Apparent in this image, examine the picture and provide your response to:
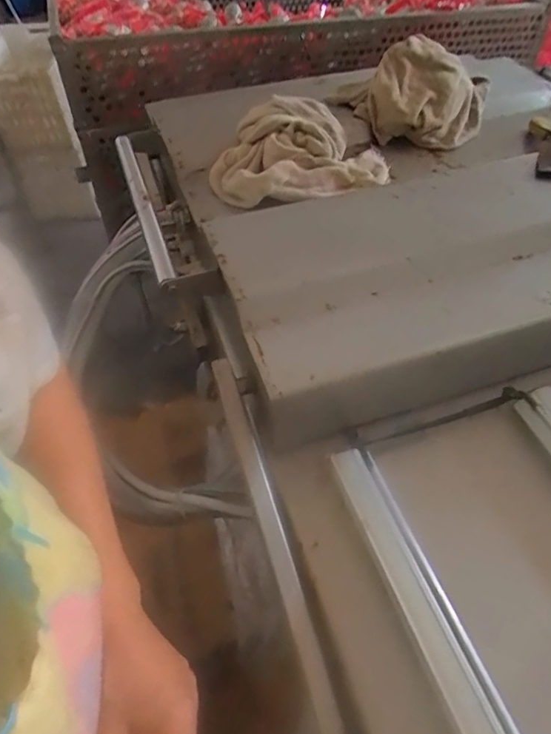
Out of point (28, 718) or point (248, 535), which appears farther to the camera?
point (248, 535)

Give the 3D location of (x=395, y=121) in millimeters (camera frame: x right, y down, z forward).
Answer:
(187, -384, 784)

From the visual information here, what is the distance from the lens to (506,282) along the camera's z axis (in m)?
0.560

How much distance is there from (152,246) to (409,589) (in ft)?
1.506

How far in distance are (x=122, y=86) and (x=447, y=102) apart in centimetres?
63.8

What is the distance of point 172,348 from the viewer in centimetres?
166.4

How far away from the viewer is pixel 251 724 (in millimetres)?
982

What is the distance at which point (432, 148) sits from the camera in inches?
31.16

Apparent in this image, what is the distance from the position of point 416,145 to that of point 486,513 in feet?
1.892

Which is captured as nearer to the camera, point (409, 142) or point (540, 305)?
point (540, 305)

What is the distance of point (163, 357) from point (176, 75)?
86.1 cm

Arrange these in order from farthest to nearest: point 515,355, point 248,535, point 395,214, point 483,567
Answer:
point 248,535 > point 395,214 > point 515,355 > point 483,567

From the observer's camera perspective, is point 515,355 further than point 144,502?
No

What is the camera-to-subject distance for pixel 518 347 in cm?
54.8

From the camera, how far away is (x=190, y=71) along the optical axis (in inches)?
40.54

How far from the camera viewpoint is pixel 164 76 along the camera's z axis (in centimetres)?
107.4

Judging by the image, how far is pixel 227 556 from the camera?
119.8 cm

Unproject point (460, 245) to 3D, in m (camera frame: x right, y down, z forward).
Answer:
(0.208, -0.137, 0.563)

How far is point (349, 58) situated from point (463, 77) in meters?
0.365

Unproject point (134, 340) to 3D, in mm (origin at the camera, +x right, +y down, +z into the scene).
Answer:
(-475, -88, 1688)

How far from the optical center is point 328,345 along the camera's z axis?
50.3cm

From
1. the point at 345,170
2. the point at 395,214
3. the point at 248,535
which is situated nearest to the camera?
the point at 395,214

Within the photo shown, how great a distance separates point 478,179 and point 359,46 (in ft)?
2.087
